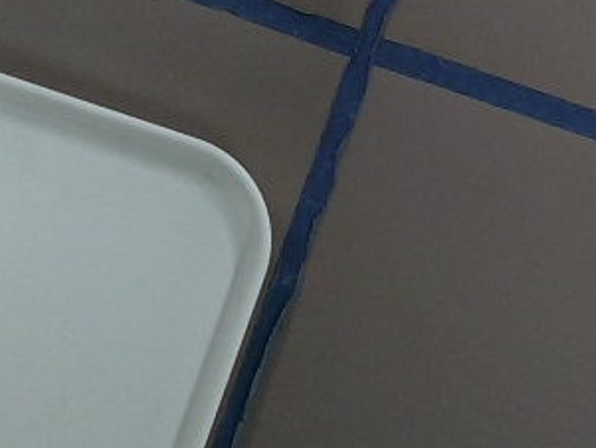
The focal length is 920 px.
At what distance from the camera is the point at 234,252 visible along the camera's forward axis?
311mm

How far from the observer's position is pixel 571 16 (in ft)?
1.008

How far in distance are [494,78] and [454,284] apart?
7.2cm

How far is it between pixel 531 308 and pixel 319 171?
0.086 metres

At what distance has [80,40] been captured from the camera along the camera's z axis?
317 millimetres

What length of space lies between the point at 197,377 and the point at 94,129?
88 millimetres

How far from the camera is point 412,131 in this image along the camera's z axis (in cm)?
31.1

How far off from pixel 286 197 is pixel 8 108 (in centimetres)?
9.5

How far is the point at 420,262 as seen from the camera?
312 millimetres

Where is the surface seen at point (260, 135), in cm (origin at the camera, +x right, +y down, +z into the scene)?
(-1.3, -3.0, 31.5)

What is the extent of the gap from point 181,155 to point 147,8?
5.2 centimetres

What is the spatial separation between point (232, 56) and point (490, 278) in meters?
0.116

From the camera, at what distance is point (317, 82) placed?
1.027 feet

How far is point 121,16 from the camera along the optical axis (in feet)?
1.039

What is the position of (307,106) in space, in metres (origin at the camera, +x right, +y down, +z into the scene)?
(0.003, -0.040, 0.313)

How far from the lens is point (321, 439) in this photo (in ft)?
1.034

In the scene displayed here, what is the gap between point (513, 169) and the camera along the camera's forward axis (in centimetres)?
30.9

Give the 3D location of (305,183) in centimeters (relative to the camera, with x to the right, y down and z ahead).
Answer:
(0.3, -1.4, 31.4)
